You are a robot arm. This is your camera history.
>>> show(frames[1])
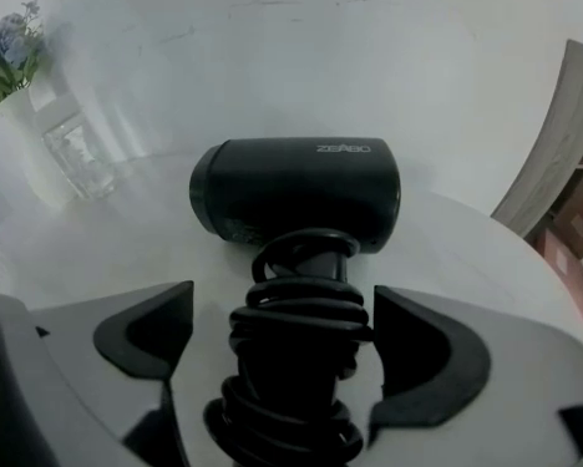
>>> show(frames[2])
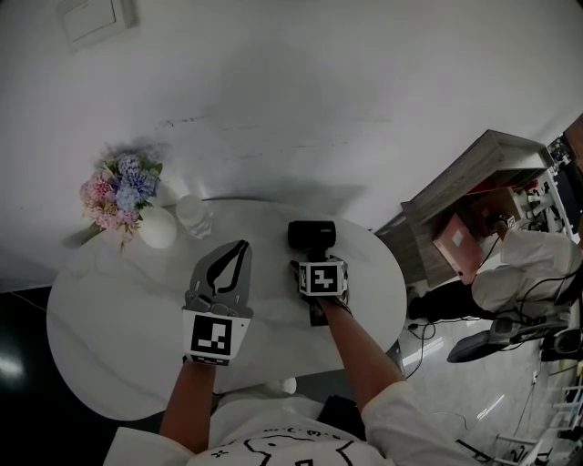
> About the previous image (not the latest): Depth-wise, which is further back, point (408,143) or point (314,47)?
Point (408,143)
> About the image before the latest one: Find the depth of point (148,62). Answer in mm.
150 mm
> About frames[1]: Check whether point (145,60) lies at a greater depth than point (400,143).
No
